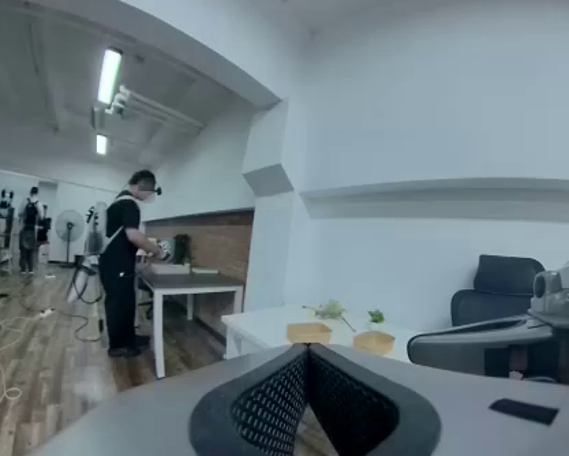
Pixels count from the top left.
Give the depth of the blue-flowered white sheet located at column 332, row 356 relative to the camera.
no blue-flowered white sheet in view
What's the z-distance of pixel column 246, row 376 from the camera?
7 centimeters
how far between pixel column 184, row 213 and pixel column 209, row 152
92 centimeters
